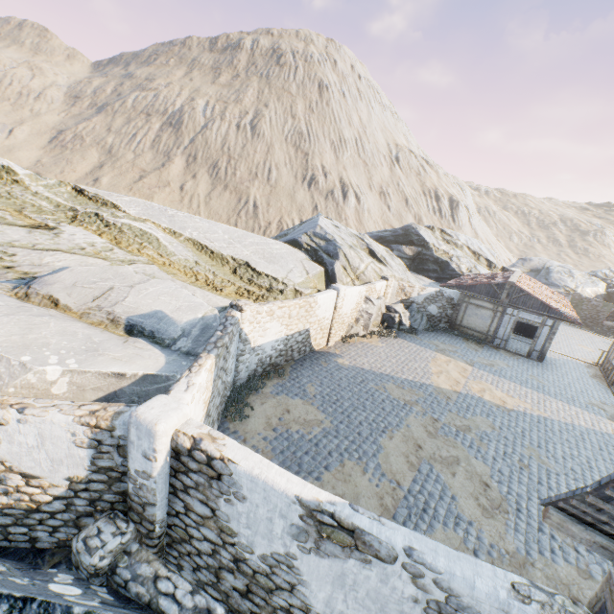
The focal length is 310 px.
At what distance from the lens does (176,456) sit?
192 inches

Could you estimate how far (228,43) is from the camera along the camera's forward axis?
71.9m

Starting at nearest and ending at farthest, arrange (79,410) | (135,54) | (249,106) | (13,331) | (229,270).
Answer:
(79,410) → (13,331) → (229,270) → (249,106) → (135,54)

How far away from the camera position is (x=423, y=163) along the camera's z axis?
226ft

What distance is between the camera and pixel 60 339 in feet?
20.3

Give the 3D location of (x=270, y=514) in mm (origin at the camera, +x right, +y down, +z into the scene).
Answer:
(-532, 2989, 4418)

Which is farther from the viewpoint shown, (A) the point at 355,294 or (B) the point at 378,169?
(B) the point at 378,169

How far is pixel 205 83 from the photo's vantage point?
62812mm

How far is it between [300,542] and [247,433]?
207 inches

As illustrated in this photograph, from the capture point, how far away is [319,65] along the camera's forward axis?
226 feet

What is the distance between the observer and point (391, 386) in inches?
530

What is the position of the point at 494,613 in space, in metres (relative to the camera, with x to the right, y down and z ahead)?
(2.10, 3.44, 3.44)

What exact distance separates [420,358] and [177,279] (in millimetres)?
12997

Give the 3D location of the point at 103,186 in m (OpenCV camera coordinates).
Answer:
(-27.95, -16.51, 42.09)

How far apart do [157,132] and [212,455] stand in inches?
2440

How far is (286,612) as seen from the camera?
15.5 ft

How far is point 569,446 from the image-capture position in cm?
1155

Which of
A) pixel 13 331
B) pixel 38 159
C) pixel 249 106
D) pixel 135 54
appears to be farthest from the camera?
pixel 135 54

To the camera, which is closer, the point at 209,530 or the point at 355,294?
the point at 209,530

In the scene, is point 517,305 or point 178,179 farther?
point 178,179

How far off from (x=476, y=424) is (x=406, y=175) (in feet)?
204

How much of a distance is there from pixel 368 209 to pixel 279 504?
53.1m

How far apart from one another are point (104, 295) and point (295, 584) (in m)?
7.71
